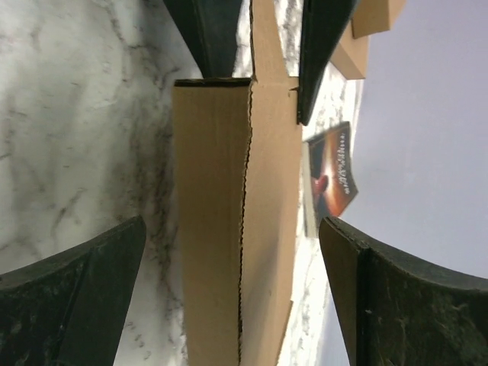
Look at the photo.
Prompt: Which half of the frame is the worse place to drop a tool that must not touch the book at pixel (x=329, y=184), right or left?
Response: Right

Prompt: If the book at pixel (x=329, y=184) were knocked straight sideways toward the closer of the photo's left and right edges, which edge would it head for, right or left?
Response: Right

